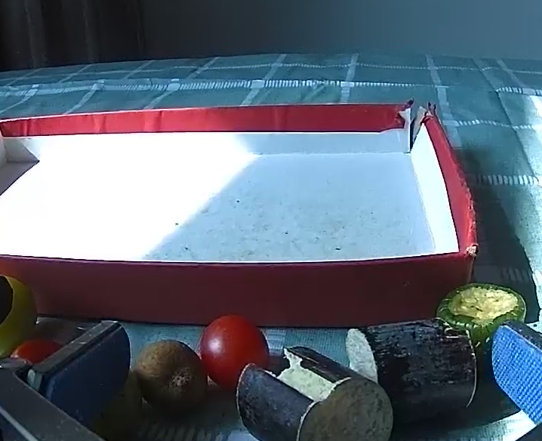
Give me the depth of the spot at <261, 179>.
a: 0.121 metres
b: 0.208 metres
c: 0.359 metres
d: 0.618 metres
c
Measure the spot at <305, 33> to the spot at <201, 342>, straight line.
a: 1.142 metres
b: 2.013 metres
a
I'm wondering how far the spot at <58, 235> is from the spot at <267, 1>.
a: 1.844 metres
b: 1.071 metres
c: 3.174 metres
b
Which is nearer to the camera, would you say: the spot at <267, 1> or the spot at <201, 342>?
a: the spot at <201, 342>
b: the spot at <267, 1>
a
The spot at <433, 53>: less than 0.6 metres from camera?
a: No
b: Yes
a
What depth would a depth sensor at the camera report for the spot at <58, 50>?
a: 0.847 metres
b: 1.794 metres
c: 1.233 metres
c
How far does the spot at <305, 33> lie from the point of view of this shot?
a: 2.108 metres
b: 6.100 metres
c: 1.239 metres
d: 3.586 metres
c
